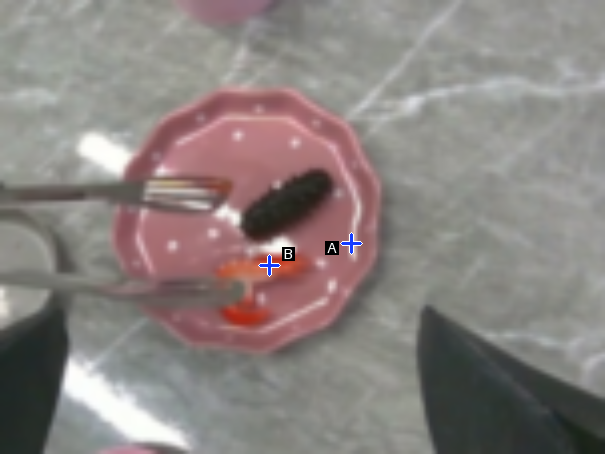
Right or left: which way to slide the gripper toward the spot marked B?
right

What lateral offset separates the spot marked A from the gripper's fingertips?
right: 0.067 m

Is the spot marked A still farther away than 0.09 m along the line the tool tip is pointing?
yes

